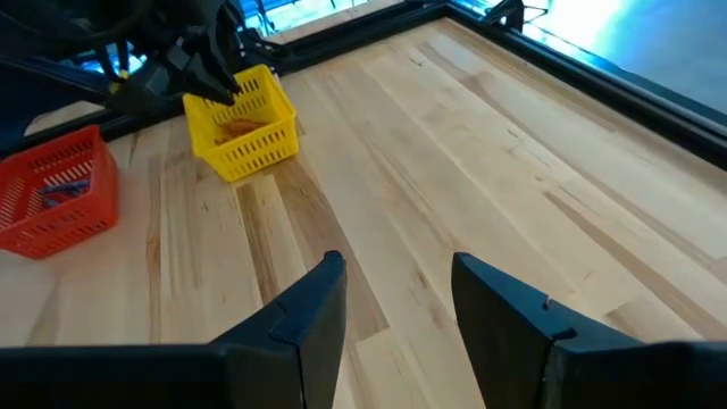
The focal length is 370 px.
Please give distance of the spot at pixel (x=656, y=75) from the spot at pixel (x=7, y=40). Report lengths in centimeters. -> 235
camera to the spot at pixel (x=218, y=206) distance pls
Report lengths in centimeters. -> 40
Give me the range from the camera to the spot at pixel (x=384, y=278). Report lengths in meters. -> 0.31
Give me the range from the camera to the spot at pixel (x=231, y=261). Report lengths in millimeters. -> 349
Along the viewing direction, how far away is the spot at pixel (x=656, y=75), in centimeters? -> 182
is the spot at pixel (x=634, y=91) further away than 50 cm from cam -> no
